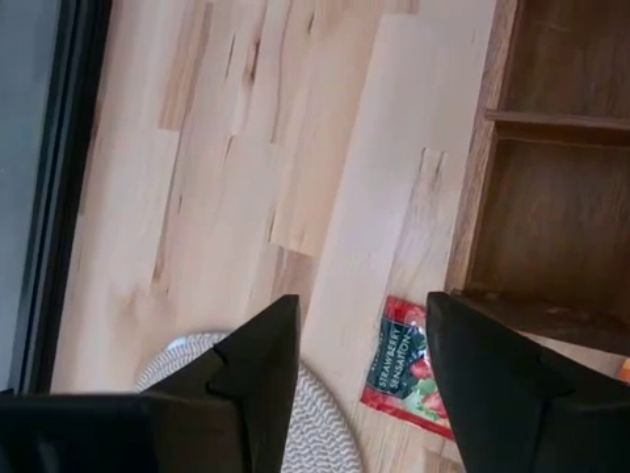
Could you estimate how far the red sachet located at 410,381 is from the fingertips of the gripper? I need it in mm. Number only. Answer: 145
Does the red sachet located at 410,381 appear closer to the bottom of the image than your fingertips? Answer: yes
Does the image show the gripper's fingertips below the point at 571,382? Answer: no
